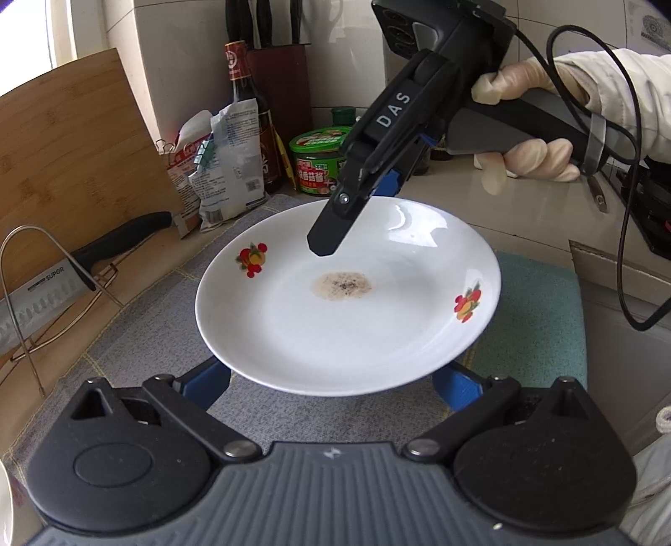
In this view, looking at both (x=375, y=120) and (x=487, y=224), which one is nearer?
(x=375, y=120)

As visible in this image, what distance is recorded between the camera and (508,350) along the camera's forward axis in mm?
215

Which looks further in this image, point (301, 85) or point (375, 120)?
point (301, 85)

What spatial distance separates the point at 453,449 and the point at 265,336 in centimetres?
12.4

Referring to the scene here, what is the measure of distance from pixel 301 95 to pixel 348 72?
0.09m

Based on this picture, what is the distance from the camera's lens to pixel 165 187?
323 millimetres

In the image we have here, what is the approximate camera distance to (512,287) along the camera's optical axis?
0.27 meters

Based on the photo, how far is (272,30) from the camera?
15.93 inches

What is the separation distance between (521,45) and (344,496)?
932 mm

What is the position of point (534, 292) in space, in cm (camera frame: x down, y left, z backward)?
(1.2, -19.5, -25.7)

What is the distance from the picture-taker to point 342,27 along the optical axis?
381 millimetres

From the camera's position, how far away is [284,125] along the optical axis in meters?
0.45

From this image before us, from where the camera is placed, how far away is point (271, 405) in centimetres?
20.3

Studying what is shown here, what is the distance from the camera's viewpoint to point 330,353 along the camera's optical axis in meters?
0.16

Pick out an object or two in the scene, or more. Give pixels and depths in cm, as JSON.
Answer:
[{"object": "white plate", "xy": [348, 311], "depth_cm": 18.1}, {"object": "teal cloth", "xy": [541, 319], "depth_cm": 23.2}, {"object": "sauce bottle", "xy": [242, 89], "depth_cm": 36.5}]

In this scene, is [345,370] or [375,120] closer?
[375,120]

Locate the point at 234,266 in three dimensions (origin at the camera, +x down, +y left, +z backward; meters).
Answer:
(-0.009, 0.062, -0.192)

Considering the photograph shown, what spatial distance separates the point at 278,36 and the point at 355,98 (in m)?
0.18
